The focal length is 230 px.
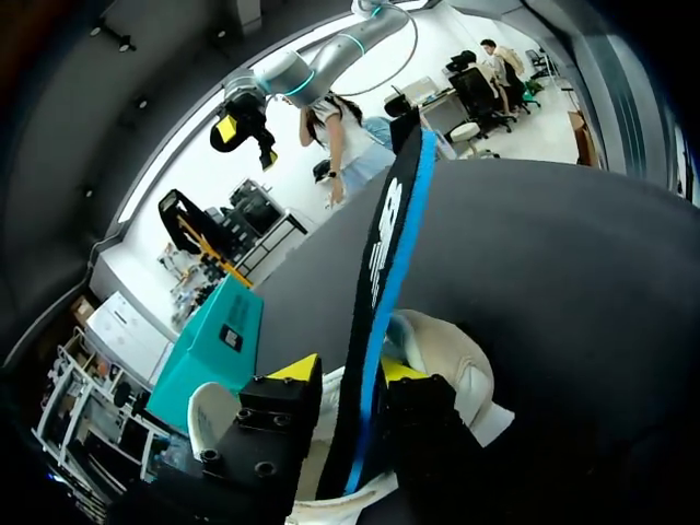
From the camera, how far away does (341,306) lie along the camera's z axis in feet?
1.237

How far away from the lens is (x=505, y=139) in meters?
1.978

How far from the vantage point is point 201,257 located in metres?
2.567

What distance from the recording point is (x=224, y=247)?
2.288m

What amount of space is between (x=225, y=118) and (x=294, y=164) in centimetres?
277.5

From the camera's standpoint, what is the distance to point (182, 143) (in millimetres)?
2211

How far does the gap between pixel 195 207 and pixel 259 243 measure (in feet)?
2.789

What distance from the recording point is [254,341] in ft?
1.580

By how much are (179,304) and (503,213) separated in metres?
3.743

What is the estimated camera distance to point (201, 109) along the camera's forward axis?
1.924 metres

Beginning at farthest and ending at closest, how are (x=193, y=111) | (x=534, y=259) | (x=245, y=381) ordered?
1. (x=193, y=111)
2. (x=245, y=381)
3. (x=534, y=259)

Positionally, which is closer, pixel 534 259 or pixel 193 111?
pixel 534 259

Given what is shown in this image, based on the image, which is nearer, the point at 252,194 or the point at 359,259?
the point at 359,259

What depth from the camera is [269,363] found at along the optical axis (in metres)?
0.393

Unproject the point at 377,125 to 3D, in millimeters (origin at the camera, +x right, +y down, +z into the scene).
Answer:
(287, -1383, 1918)

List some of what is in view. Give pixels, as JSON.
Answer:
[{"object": "shoe", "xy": [459, 361]}, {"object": "insole", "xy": [383, 251]}]

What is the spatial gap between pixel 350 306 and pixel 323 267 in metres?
0.211

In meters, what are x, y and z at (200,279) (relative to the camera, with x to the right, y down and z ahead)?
(-2.122, 0.159, 2.846)
